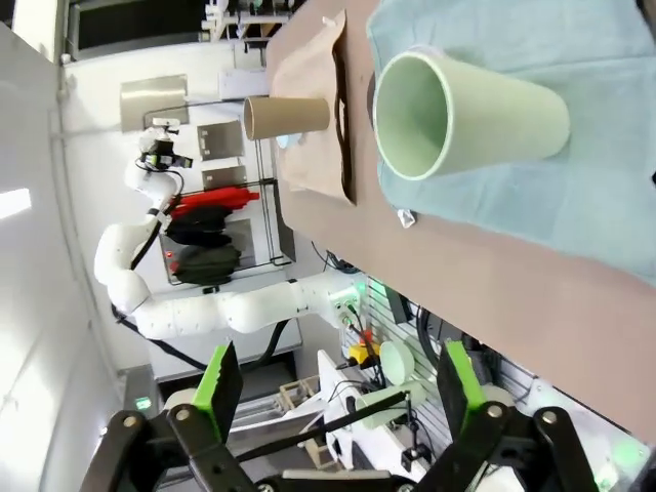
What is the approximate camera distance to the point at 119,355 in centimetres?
454.6

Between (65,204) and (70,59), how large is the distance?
1.736m

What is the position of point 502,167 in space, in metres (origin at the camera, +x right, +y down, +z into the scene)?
(0.179, -0.090, 0.344)

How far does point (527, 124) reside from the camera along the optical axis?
22.4 cm

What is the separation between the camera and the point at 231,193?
13.941 ft

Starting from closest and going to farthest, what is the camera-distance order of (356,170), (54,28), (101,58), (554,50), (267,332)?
(554,50), (356,170), (54,28), (101,58), (267,332)

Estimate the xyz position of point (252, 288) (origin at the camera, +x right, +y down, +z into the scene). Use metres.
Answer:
(-0.987, 0.440, 4.780)

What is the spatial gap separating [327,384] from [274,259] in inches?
138.79

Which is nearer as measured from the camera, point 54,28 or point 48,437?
point 48,437

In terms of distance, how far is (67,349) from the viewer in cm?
325.6

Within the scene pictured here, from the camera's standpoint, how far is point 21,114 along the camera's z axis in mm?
2496

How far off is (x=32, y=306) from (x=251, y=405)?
3.574 meters

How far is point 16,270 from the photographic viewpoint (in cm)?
248.2

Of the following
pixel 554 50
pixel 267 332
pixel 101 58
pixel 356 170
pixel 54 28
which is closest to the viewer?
pixel 554 50

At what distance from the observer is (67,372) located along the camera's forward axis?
10.260ft

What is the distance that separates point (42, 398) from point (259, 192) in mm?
3419

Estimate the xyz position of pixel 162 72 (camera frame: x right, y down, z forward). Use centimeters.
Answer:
(-196.1, -216.5, 372.1)

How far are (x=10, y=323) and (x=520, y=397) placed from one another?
11.361ft

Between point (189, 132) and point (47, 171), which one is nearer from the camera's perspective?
point (47, 171)

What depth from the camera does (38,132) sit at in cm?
290.7

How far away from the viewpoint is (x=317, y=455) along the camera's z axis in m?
2.860

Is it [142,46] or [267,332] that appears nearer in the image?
[142,46]

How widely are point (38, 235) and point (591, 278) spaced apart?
4.145 meters
